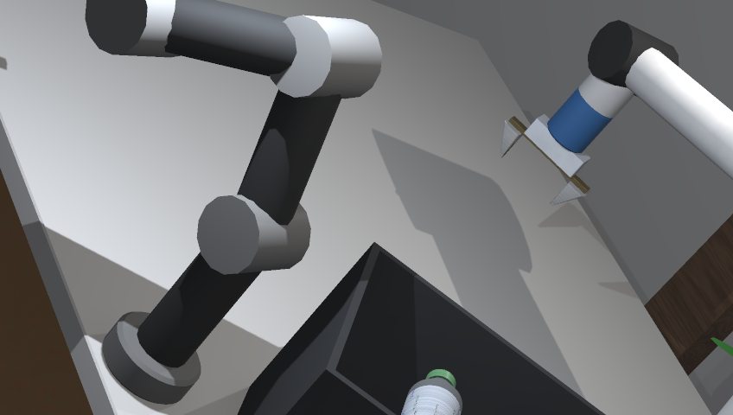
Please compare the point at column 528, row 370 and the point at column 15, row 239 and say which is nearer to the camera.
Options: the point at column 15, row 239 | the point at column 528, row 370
the point at column 528, row 370
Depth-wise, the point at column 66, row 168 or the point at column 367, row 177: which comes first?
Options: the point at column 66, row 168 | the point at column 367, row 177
the point at column 66, row 168
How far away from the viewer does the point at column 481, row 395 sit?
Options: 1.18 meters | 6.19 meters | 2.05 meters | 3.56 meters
2.05 meters
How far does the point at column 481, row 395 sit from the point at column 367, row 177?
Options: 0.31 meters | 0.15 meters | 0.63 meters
0.63 meters
